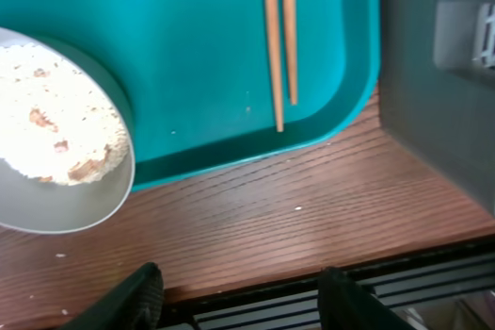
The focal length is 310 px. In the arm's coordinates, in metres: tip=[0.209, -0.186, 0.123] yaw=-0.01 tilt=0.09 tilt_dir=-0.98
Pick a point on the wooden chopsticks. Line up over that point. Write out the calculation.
Wooden chopsticks: pixel (275, 57)
Where the gripper would land: (231, 123)
Error right in the picture ≈ 0.026 m
Error up in the picture ≈ 0.044 m
Picture right, in the arm's axes = (cos(yaw), sin(yaw)) = (cos(-0.01), sin(-0.01)) = (1.000, -0.010)
Picture up, in the arm's axes = (-sin(yaw), cos(yaw)) = (0.010, 1.000)
Move = error right × picture right + error up × picture up = 0.026 × (1.000, -0.010) + 0.044 × (0.010, 1.000) = (0.026, 0.044) m
Goal = tip + move = (0.209, -0.186) + (0.026, 0.044) = (0.235, -0.142) m
Distance to move = √(0.026² + 0.044²) = 0.051 m
Lined up before moving (within 0.02 m)? 0.051 ≥ 0.02, so no
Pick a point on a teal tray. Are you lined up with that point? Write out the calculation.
Teal tray: pixel (213, 85)
Where the gripper would land: (231, 123)
Error right in the picture ≈ -0.012 m
Error up in the picture ≈ 0.027 m
Picture right, in the arm's axes = (cos(yaw), sin(yaw)) = (cos(-0.01), sin(-0.01)) = (1.000, -0.010)
Picture up, in the arm's axes = (-sin(yaw), cos(yaw)) = (0.010, 1.000)
Move = error right × picture right + error up × picture up = -0.012 × (1.000, -0.010) + 0.027 × (0.010, 1.000) = (-0.012, 0.027) m
Goal = tip + move = (0.209, -0.186) + (-0.012, 0.027) = (0.197, -0.159) m
Distance to move = √((-0.012)² + 0.027²) = 0.030 m
Lined up (within 0.02 m)? 0.030 ≥ 0.02, so no
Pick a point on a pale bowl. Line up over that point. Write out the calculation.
Pale bowl: pixel (24, 204)
Where the gripper would land: (231, 123)
Error right in the picture ≈ -0.136 m
Error up in the picture ≈ -0.042 m
Picture right, in the arm's axes = (cos(yaw), sin(yaw)) = (cos(-0.01), sin(-0.01)) = (1.000, -0.010)
Picture up, in the arm's axes = (-sin(yaw), cos(yaw)) = (0.010, 1.000)
Move = error right × picture right + error up × picture up = -0.136 × (1.000, -0.010) + (-0.042) × (0.010, 1.000) = (-0.136, -0.041) m
Goal = tip + move = (0.209, -0.186) + (-0.136, -0.041) = (0.073, -0.227) m
Distance to move = √((-0.136)² + (-0.041)²) = 0.142 m
Lined up before moving (within 0.02 m)? 0.142 ≥ 0.02, so no
